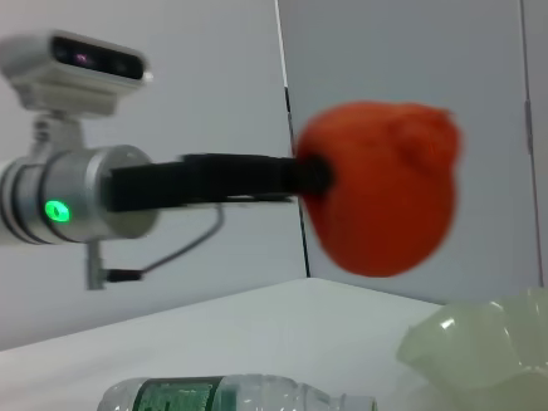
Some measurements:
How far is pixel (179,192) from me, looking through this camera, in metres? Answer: From where the picture was taken, pixel (179,192) is about 0.412 metres away.
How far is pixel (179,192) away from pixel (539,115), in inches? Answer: The distance separating pixel (179,192) and pixel (539,115) is roughly 15.6 inches.
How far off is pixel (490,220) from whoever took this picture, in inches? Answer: Looking through the camera, pixel (490,220) is about 29.3 inches away.
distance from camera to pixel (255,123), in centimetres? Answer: Seen from the camera, pixel (255,123) lies at a depth of 100.8 centimetres.
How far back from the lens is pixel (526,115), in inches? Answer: The depth of pixel (526,115) is 27.1 inches.
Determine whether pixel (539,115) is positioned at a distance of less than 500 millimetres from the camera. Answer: Nope.
